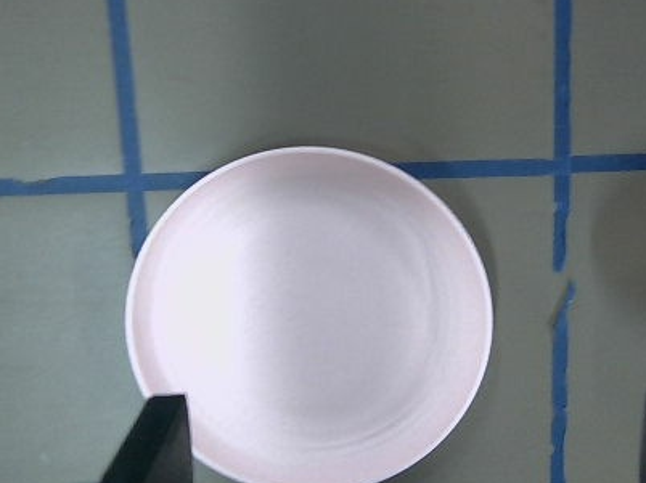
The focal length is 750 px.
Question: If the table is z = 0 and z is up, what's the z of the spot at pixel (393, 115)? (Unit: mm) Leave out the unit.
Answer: 0

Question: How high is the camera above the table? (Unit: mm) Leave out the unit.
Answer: 419

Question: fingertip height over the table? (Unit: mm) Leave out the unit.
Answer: 271

